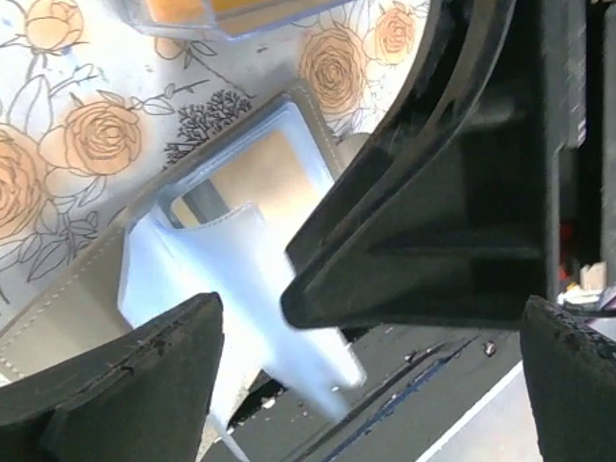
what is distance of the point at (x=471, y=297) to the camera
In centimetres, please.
17.0 cm
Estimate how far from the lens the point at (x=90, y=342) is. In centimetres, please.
22.5 cm
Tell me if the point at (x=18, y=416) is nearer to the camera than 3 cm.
nope
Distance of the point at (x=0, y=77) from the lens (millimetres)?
193 mm
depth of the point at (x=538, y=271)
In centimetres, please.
15.7 cm
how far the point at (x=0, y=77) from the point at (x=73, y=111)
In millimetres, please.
23 mm
